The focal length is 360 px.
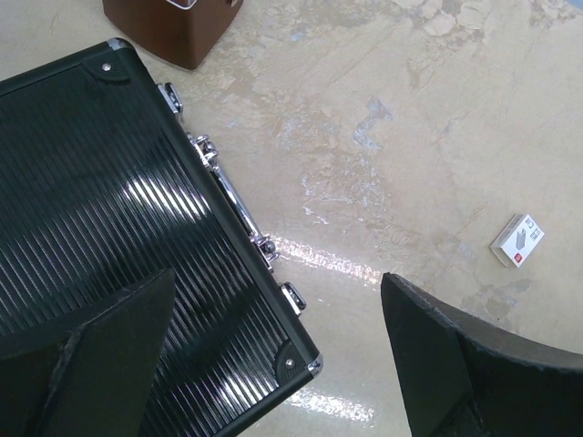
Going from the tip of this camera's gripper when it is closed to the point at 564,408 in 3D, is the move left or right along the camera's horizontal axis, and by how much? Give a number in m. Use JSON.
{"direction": "right", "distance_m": 0.048}

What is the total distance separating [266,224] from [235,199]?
1.47 inches

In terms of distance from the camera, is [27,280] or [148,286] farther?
[27,280]

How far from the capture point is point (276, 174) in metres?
0.34

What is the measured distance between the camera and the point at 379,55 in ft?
1.24

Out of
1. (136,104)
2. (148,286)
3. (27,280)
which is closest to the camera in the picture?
(148,286)

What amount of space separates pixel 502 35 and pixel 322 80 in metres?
0.24

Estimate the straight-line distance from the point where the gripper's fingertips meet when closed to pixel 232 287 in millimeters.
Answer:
115

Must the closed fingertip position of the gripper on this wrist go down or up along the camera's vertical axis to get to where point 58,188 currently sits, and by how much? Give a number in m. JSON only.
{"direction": "up", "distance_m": 0.047}

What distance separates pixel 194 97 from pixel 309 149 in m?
0.12

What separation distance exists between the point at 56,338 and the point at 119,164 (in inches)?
7.70

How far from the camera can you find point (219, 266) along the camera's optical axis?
25.4 cm

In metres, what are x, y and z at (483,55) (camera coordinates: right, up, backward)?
(0.217, 0.193, -0.410)

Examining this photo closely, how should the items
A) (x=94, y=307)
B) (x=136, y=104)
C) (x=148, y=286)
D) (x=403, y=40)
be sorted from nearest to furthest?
(x=94, y=307), (x=148, y=286), (x=136, y=104), (x=403, y=40)

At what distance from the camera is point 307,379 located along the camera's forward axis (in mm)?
262

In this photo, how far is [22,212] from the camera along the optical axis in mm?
230

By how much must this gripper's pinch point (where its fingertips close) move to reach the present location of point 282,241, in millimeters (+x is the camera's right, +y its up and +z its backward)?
(-5, 6, -182)

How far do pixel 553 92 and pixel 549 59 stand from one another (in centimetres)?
4.2

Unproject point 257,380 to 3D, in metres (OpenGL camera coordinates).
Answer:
(-0.029, -0.113, -0.252)

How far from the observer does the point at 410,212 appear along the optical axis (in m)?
0.36

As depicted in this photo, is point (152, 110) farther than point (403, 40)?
No

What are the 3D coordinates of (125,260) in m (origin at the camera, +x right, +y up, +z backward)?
(-0.117, -0.027, -0.241)

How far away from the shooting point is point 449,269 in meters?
0.37

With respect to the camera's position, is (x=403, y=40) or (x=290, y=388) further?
(x=403, y=40)

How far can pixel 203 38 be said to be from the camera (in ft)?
1.01

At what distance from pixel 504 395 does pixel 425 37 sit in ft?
1.38

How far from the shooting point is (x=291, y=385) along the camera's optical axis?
256 mm
